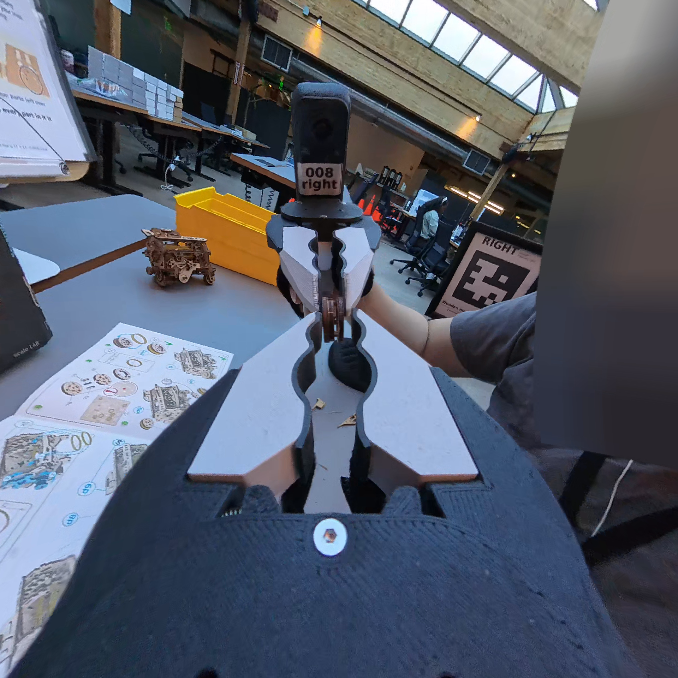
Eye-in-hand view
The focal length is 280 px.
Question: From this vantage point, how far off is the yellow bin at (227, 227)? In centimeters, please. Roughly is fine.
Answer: 54 cm.

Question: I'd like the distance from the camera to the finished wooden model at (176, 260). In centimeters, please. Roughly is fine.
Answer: 45 cm.

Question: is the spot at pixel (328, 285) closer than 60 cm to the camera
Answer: Yes.

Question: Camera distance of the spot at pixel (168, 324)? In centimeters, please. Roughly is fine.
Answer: 39 cm.

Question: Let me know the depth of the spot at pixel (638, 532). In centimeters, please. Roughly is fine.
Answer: 22 cm.

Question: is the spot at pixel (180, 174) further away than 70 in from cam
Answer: Yes.

